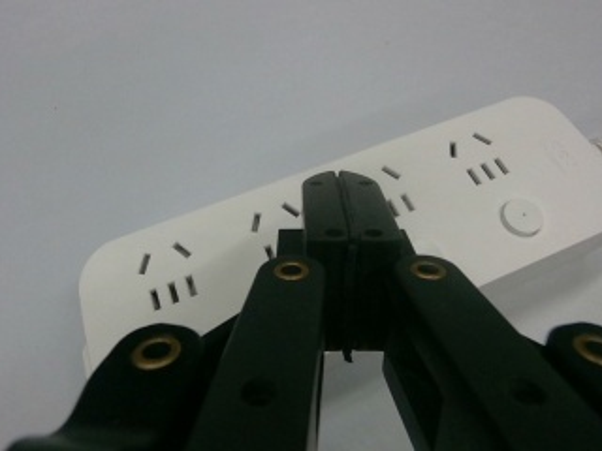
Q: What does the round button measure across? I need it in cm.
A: 1.5
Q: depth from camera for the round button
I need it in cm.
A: 15.0
